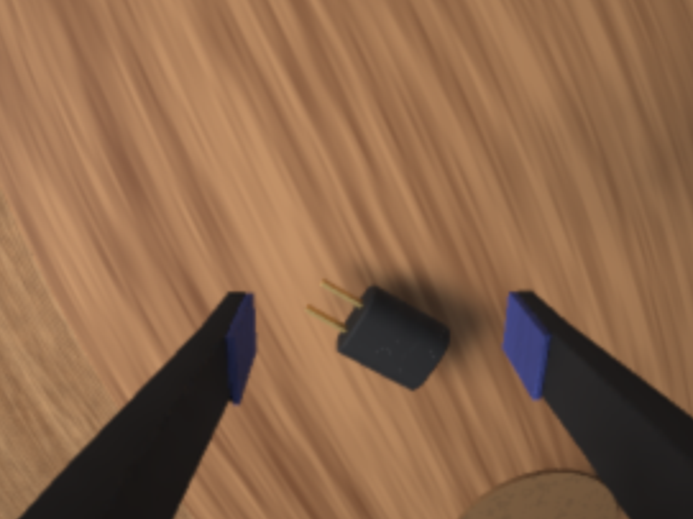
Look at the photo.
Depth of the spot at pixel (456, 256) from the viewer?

about 0.234 metres

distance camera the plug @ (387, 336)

about 0.216 metres

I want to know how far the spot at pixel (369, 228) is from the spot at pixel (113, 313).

about 0.123 metres

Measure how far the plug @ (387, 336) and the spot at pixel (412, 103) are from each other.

about 0.093 metres

